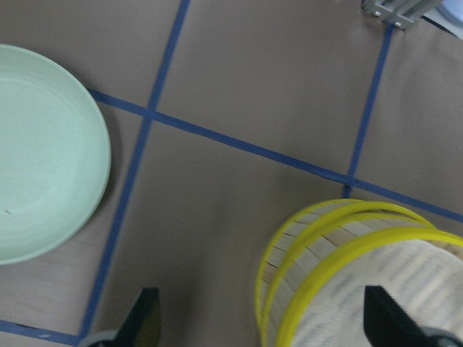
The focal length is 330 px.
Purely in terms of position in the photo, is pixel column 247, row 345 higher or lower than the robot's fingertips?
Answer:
lower
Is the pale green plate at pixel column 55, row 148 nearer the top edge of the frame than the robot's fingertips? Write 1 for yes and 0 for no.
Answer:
1
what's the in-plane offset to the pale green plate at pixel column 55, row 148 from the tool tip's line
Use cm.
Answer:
19.1cm left, then 6.5cm up
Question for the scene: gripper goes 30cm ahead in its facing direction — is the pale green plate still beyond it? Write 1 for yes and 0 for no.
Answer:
0
